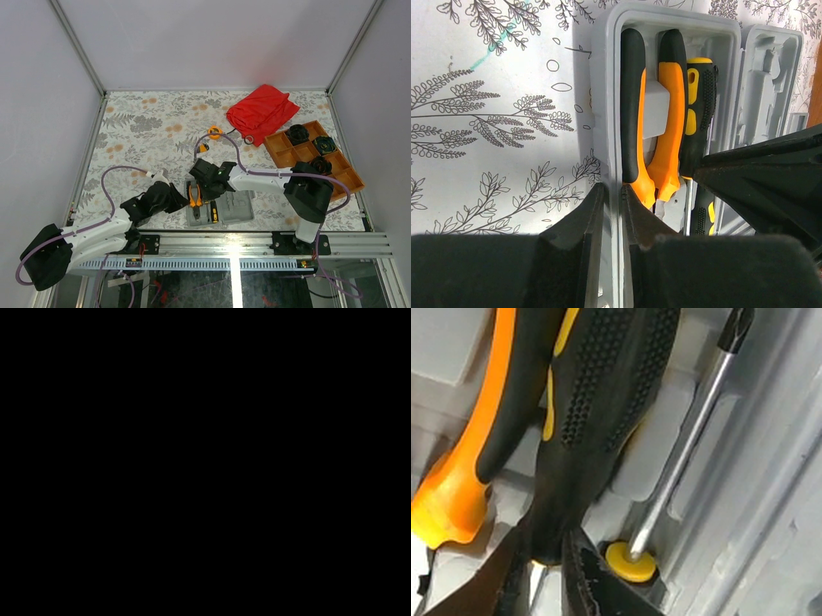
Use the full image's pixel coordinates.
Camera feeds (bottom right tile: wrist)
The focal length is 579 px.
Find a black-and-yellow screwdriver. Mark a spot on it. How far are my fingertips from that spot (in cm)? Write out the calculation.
Where the fingertips would meet: pixel (546, 537), depth ≈ 14.9 cm
Black-and-yellow screwdriver: pixel (610, 370), depth ≈ 12.2 cm
Forward = object depth − fingertip depth = 12.2 − 14.9 = -2.7 cm
Right of the fingertips ≈ 1.4 cm
Down from the fingertips ≈ -3.8 cm
Distance = √(forward² + right² + down²) = √((-2.7)² + 1.4² + (-3.8)²) = 4.9 cm
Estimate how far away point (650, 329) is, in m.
0.115
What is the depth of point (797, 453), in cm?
13.0
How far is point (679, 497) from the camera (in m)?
0.147
